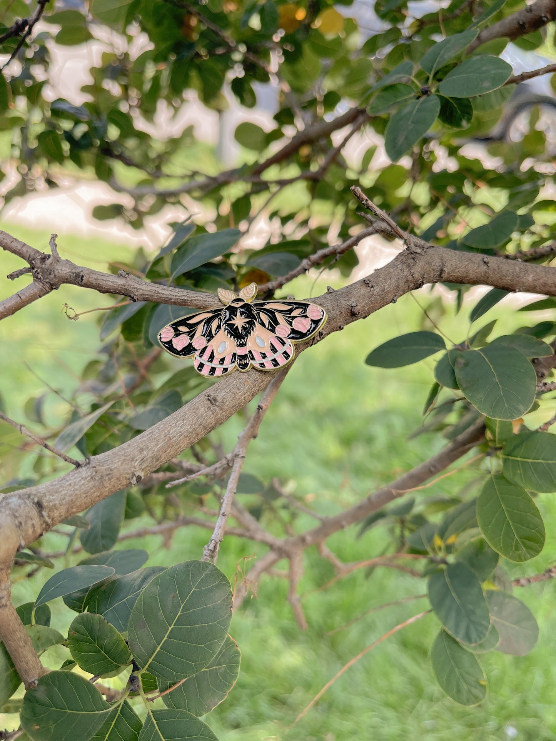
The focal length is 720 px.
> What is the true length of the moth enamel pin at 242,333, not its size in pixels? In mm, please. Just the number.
50
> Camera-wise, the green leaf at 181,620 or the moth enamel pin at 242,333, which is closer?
green leaf
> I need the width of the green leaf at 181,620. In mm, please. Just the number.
31
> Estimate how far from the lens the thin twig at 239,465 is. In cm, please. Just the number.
21.1
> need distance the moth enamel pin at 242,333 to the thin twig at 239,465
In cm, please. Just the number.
3.9
